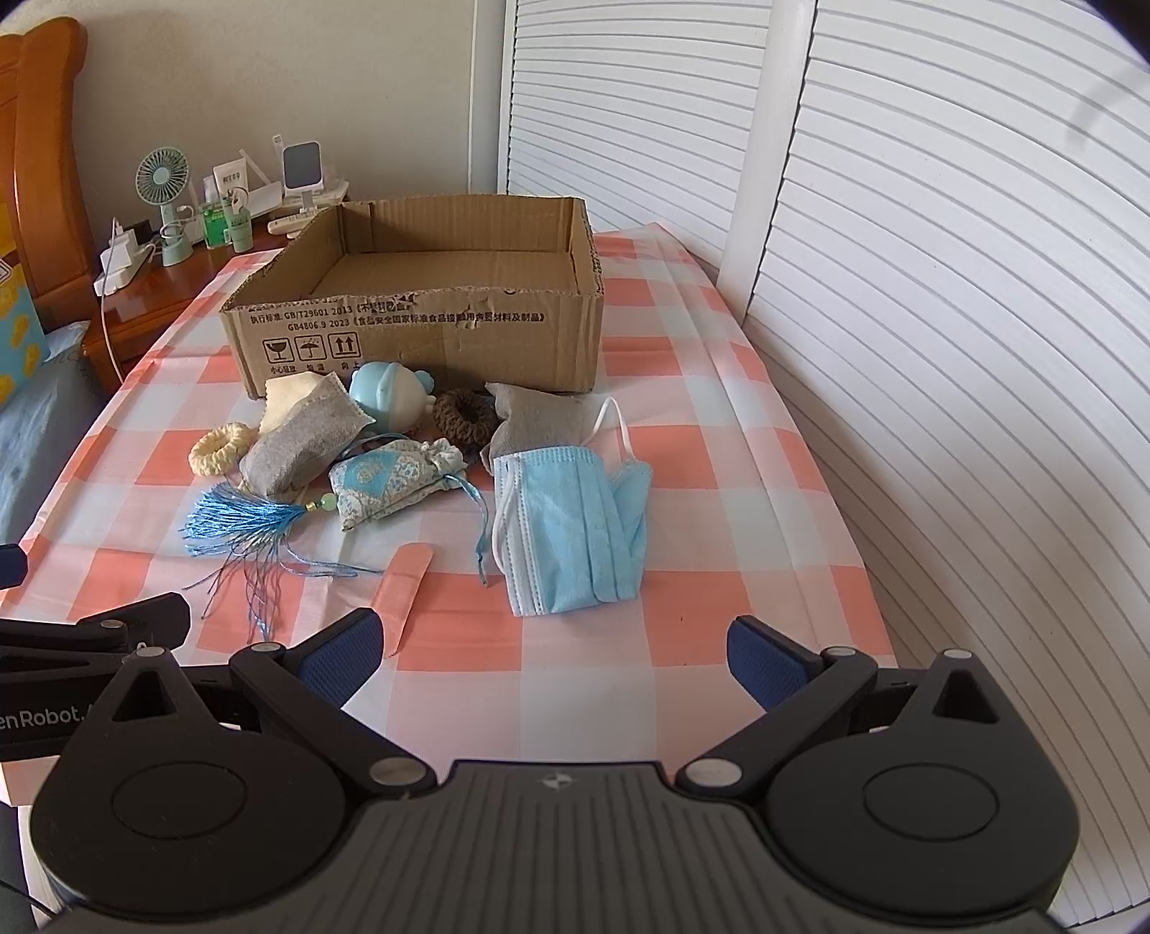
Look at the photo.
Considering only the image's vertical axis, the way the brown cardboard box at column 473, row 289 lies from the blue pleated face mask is up.
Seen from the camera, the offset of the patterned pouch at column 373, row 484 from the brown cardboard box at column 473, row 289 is 47 mm to the left, 115 mm down and 27 mm back.
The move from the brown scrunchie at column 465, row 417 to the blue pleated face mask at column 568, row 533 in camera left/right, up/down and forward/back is 63 mm to the right, 66 mm down and 90 mm back.
